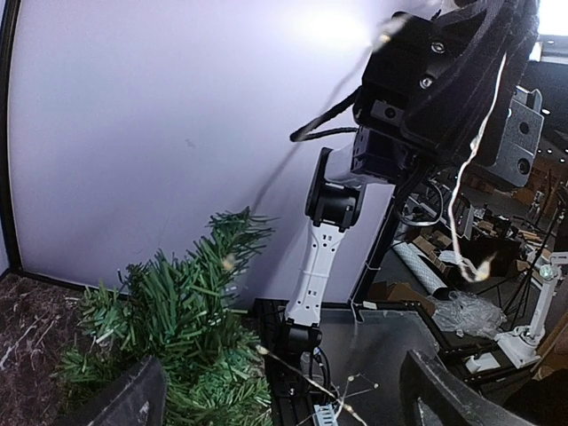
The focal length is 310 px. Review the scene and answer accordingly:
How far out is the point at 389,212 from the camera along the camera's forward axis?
74.7 centimetres

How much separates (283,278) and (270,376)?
0.282m

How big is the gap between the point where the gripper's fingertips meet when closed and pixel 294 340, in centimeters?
48.4

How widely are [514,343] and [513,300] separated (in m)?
2.578

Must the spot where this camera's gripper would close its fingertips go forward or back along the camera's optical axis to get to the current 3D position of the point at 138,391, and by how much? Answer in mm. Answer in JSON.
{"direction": "back", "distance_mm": 19}

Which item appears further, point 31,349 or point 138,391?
point 31,349

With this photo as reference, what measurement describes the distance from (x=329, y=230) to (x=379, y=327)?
45.9 centimetres

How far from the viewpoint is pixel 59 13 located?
0.443 meters

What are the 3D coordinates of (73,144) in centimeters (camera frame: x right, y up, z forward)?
(-46.2, 15.9, 57.4)

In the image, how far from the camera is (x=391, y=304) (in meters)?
0.916

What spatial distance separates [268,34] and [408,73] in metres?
0.506

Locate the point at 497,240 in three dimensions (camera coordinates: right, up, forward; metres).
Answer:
(2.586, -0.304, 2.913)

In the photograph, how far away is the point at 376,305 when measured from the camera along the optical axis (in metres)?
0.899

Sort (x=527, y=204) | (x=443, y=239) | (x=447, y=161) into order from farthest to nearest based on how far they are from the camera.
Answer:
1. (x=527, y=204)
2. (x=443, y=239)
3. (x=447, y=161)

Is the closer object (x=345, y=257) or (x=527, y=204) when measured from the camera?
(x=345, y=257)

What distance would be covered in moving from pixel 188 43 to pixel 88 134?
29.6 cm

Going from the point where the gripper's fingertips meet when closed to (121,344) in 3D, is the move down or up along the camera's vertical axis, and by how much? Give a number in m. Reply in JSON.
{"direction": "down", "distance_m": 0.027}

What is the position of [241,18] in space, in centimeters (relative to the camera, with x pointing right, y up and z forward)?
(-6.9, 39.1, 52.1)

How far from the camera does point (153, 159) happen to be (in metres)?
0.620

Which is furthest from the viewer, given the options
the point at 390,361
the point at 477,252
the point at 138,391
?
the point at 477,252

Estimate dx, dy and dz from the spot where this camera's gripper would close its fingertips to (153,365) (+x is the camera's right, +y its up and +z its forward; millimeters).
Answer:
(-43, 4, -6)

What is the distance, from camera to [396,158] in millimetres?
256

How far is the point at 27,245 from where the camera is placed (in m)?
0.655

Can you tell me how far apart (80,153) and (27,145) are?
0.162m

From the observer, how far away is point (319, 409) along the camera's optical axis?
20.51 inches

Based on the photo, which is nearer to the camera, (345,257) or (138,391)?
(138,391)

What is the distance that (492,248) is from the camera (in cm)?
293.7
